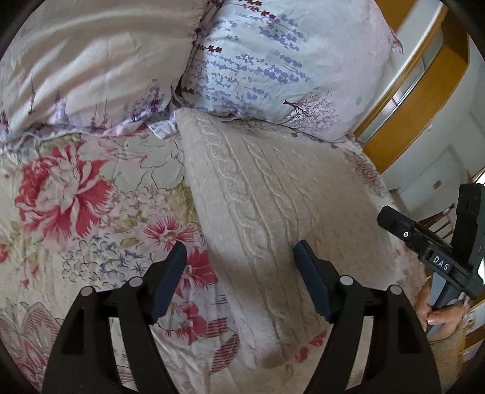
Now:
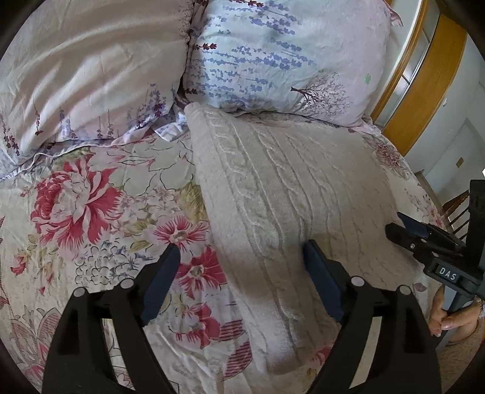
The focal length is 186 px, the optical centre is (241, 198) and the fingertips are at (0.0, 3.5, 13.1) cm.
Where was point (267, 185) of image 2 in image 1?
[256, 191]
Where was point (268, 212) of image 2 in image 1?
[256, 214]
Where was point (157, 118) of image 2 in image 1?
[152, 114]
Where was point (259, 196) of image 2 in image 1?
[248, 200]
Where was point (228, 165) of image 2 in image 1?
[220, 172]
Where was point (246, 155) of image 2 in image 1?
[237, 162]
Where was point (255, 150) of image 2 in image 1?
[245, 159]
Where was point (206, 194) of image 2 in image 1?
[198, 197]
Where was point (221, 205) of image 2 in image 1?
[214, 208]
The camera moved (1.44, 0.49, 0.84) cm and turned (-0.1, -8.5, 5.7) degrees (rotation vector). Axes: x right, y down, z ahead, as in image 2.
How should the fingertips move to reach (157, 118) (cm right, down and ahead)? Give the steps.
In image 1: (152, 114)
Lens distortion: too large to triangulate
Estimated depth ≈ 19.0 cm
Right of the camera ≈ -9.9 cm
Down from the camera ≈ -9.4 cm
From the fingertips = (right, down, depth) − fingertips = (-9.9, -9.4, 19.0) − (0.0, 3.5, 13.1) = (-9.9, -12.9, 5.9) cm
Would closing now pinch that exact spot? no
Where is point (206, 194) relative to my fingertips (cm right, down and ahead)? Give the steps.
In image 1: (198, 197)
Lens distortion: small
Corrected for the turn = (198, 197) rotated by (0.1, 8.5, -5.7) degrees = (226, 200)
Parallax in x = 226 − 206 = 20 px
Pixels from centre = 226 − 241 = -15 px
Depth = (focal length × move right − pixels from centre × move ahead) / parallax = (186 × 1.44 − (-15) × 0.84) / 20 = (267.84 − (-12.6)) / 20 = 280.44 / 20 = 14.0 cm
Right of the camera = (x − centre x) × depth / focal length = (206 − 241) × 14.0 / 186 = -2.6 cm
Down from the camera = (y − centre y) × depth / focal length = (194 − 198) × 14.0 / 186 = -0.3 cm
From the fingertips = (right, down, depth) − fingertips = (-2.6, -0.3, 14.0) − (0.0, 3.5, 13.1) = (-2.6, -3.8, 0.9) cm
Would closing now pinch that exact spot? no
